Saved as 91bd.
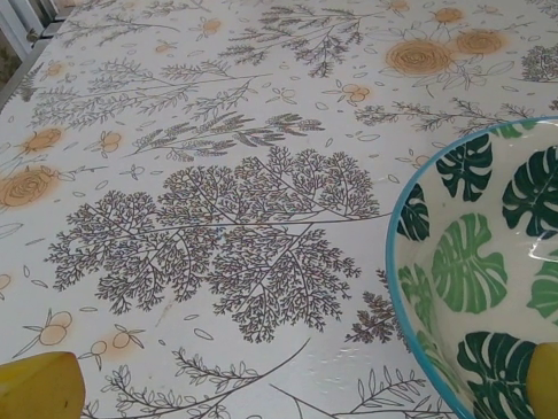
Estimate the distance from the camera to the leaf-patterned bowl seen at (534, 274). 160 mm
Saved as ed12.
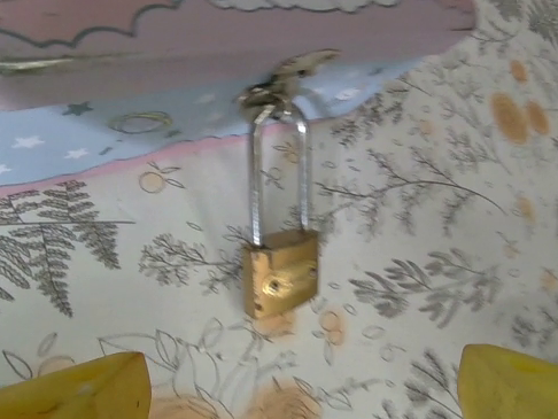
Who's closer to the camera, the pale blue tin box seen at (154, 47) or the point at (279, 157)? the pale blue tin box seen at (154, 47)
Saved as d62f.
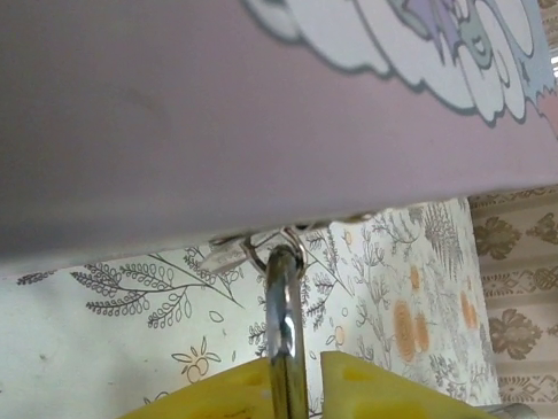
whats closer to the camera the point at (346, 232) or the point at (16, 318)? the point at (16, 318)
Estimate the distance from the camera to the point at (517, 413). 159 mm
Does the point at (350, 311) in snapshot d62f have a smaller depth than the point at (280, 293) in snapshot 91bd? no
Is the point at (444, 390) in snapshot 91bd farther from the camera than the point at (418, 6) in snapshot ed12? no
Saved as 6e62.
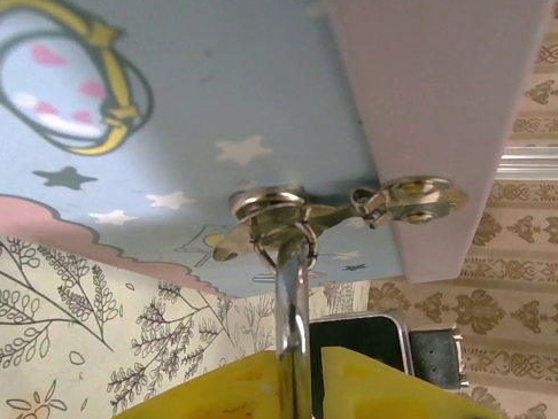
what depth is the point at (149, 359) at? 157 mm
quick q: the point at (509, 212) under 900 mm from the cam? yes
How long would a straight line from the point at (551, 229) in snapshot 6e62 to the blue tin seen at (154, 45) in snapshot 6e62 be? 777 mm
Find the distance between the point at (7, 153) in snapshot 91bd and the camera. 271 mm
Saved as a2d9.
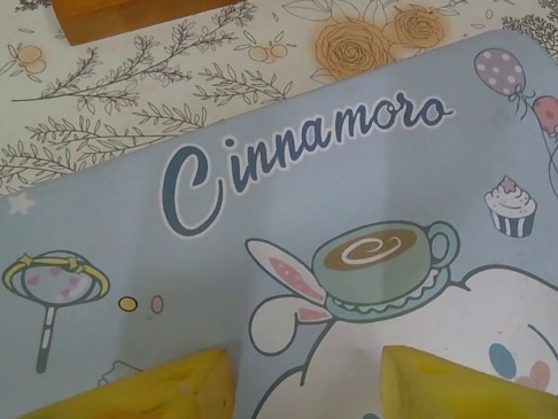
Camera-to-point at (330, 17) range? 232 mm
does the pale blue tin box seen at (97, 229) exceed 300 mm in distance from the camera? no
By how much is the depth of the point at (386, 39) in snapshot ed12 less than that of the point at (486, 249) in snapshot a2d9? 36 mm
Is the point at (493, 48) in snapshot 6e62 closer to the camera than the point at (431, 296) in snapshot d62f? yes
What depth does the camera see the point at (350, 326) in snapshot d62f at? 221 mm
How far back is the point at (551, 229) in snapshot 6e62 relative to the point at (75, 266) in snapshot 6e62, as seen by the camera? 557 mm
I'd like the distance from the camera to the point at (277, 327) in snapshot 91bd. 174 mm
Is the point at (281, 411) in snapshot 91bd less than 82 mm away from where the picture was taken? no
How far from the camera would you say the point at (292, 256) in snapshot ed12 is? 155 mm
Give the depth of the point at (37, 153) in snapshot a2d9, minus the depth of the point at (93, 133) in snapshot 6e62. 138 mm
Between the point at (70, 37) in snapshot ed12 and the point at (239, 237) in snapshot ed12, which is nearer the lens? the point at (70, 37) in snapshot ed12
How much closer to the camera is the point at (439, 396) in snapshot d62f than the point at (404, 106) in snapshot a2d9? 121 mm
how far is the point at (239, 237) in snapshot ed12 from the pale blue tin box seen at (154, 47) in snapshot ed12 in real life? 93 mm
